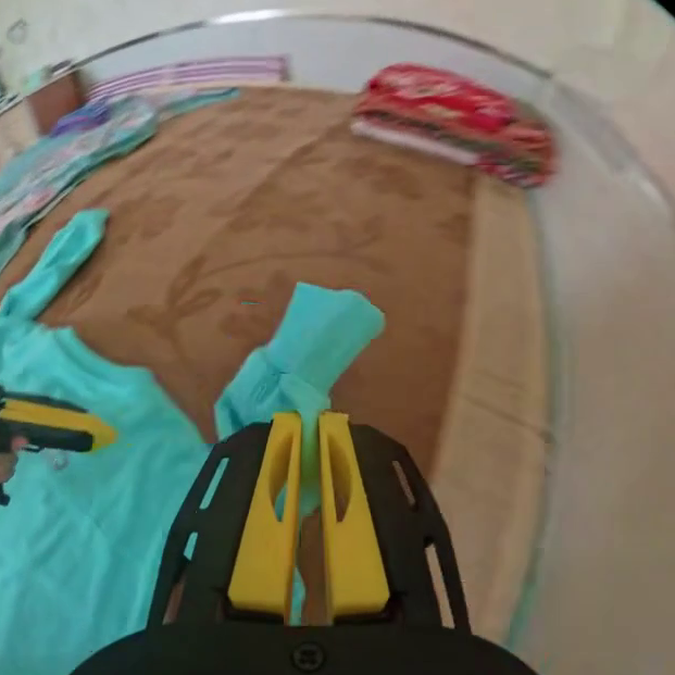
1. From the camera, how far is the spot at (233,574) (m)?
Somewhere near 0.050 m.
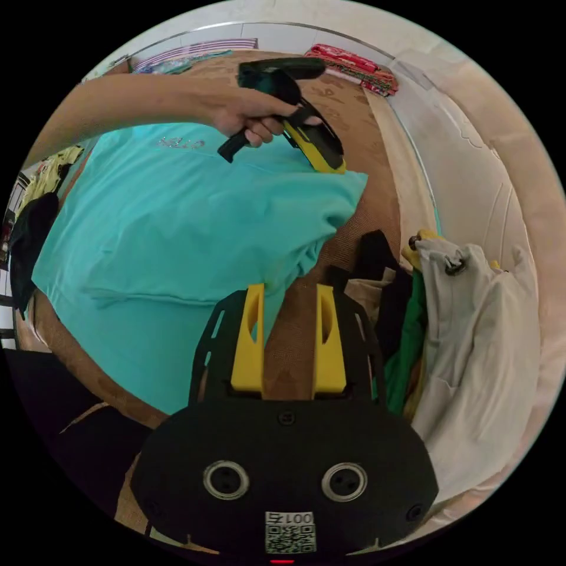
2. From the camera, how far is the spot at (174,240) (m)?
Somewhere near 0.191 m.
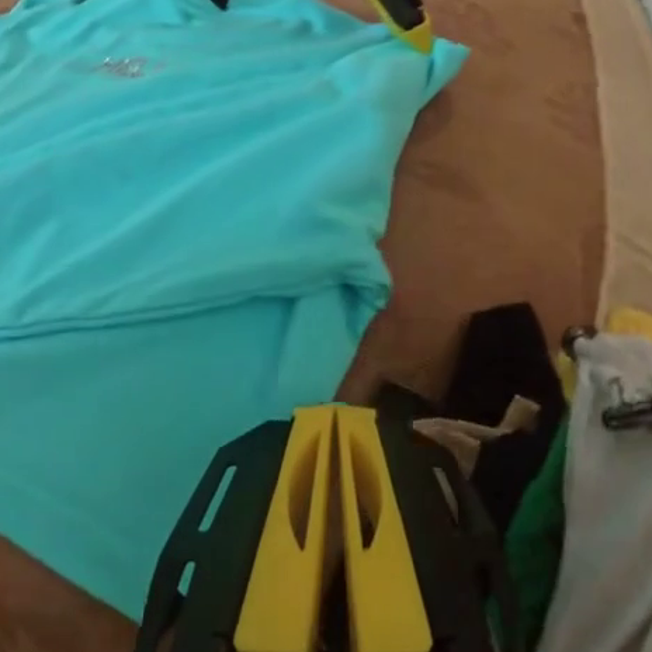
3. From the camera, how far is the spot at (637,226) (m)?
Somewhere near 0.301 m.
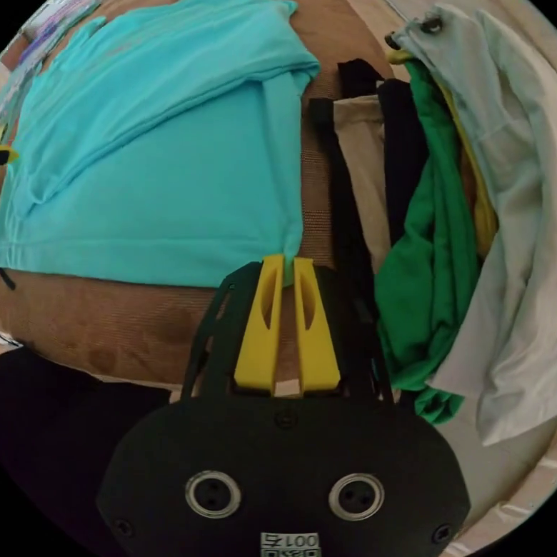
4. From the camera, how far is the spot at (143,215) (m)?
Somewhere near 0.162 m.
